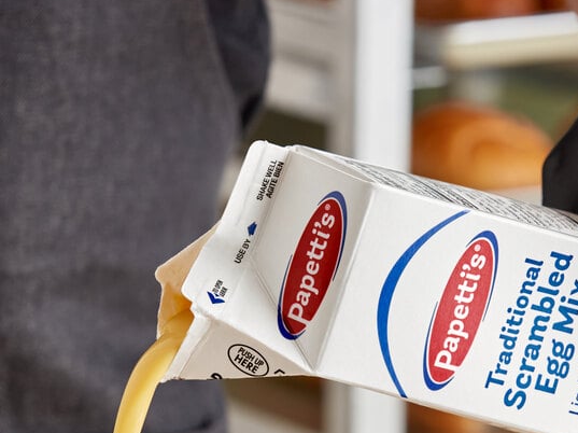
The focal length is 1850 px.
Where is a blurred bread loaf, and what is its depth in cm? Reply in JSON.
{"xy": [477, 147], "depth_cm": 207.4}
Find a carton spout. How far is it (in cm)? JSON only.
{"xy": [177, 280], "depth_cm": 87.1}
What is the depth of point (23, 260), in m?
1.22
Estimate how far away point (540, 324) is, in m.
0.87
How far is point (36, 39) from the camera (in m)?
1.18
